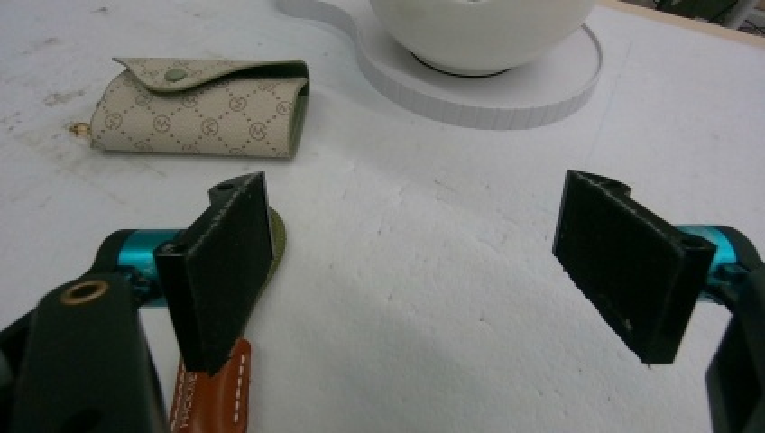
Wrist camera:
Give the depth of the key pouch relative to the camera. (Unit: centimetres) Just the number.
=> 19.3
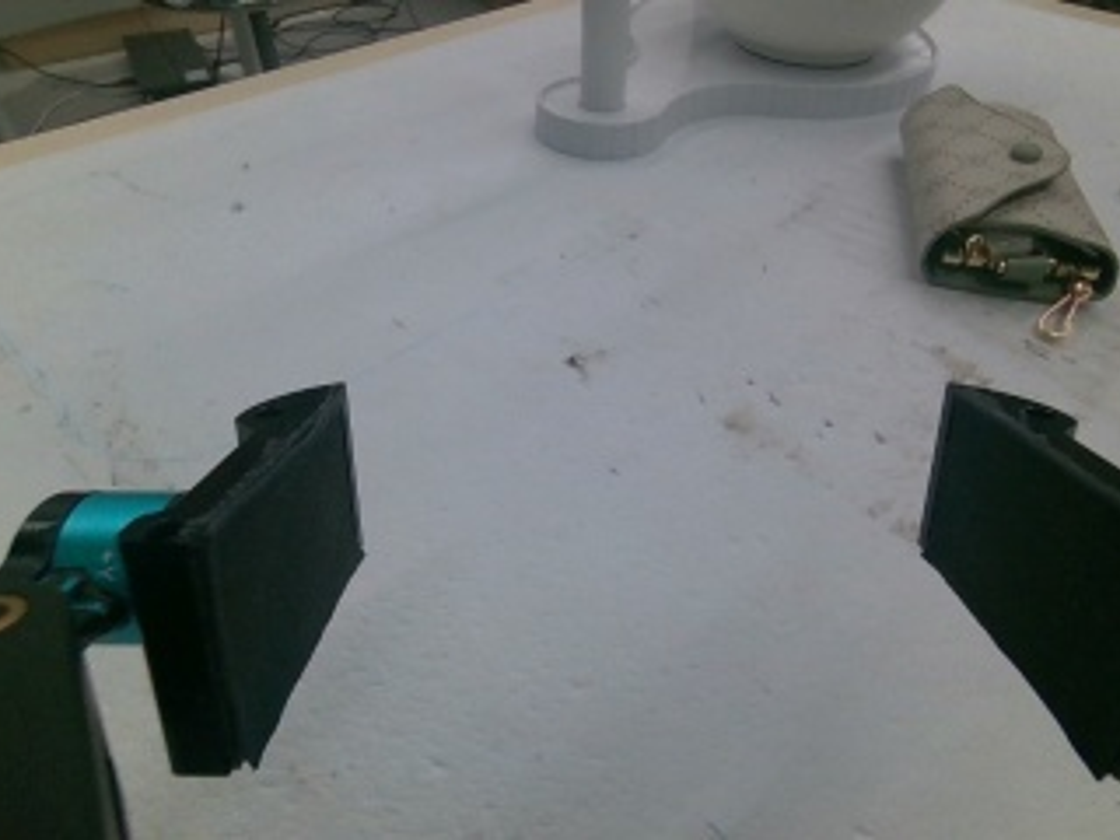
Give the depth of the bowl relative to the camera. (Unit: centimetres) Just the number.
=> 35.2
